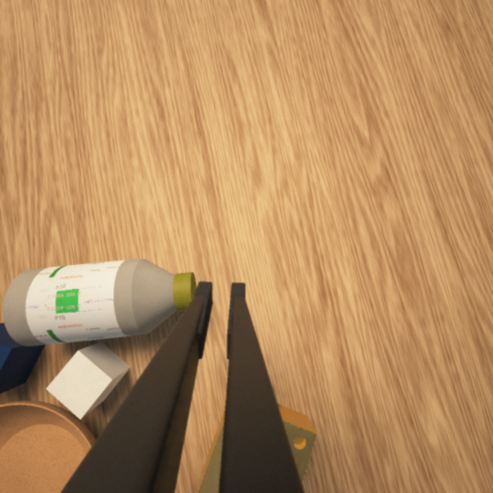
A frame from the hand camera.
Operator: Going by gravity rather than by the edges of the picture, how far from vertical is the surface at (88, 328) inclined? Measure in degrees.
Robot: ~48°
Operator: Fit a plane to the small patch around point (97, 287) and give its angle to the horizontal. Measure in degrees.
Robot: ~17°
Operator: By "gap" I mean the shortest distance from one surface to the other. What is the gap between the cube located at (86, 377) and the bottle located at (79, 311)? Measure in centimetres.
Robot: ~0.6 cm
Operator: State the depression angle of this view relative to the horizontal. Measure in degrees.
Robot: ~81°
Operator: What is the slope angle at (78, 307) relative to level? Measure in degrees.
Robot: ~8°
